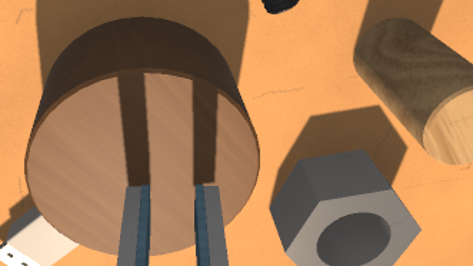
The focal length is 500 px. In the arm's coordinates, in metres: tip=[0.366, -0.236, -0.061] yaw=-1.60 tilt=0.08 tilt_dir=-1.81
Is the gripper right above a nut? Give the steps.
Nut: pixel (350, 236)
Spot straight below the gripper: (170, 187)
Gap right in the image ≈ 0.065 m
Gap up in the image ≈ -0.047 m
Image right, in the arm's axes = (cos(yaw), sin(yaw)) = (cos(-1.60), sin(-1.60)) = (-0.029, -1.000)
Image up, in the arm's axes = (-sin(yaw), cos(yaw)) = (1.000, -0.029)
Move = gap right × image right + gap up × image up = 0.065 × (-0.029, -1.000) + (-0.047) × (1.000, -0.029) = (-0.049, -0.064) m
Goal = tip + move = (0.366, -0.236) + (-0.049, -0.064) = (0.317, -0.300) m
Distance to move = √((-0.049)² + (-0.064)²) = 0.081 m
Lined up (within 0.02 m)? 0.081 ≥ 0.02, so no
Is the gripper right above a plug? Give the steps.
Plug: pixel (33, 243)
Spot straight below the gripper: (170, 187)
Gap right in the image ≈ -0.043 m
Gap up in the image ≈ -0.040 m
Image right, in the arm's axes = (cos(yaw), sin(yaw)) = (cos(-1.60), sin(-1.60)) = (-0.029, -1.000)
Image up, in the arm's axes = (-sin(yaw), cos(yaw)) = (1.000, -0.029)
Move = gap right × image right + gap up × image up = -0.043 × (-0.029, -1.000) + (-0.040) × (1.000, -0.029) = (-0.039, 0.044) m
Goal = tip + move = (0.366, -0.236) + (-0.039, 0.044) = (0.327, -0.192) m
Distance to move = √((-0.039)² + 0.044²) = 0.059 m
Lined up (within 0.02 m)? 0.059 ≥ 0.02, so no
